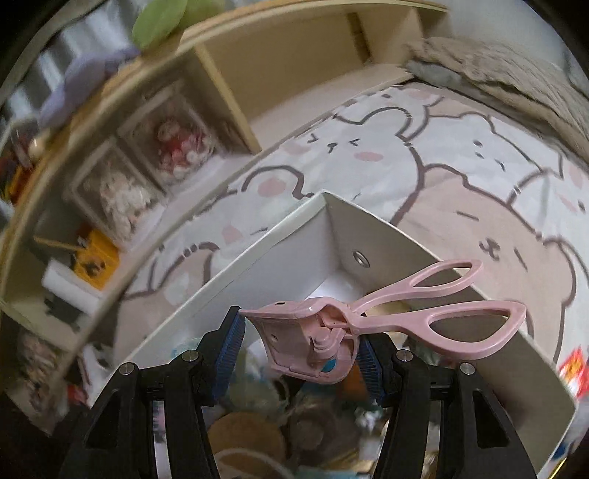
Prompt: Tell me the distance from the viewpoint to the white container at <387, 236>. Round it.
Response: 0.14 m

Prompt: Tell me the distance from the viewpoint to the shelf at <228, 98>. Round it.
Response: 0.30 m

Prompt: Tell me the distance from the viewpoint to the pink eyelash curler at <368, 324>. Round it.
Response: 0.09 m

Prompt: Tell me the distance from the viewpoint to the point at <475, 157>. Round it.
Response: 0.28 m

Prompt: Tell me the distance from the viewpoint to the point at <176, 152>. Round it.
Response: 0.40 m

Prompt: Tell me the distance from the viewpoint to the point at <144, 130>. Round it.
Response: 0.35 m

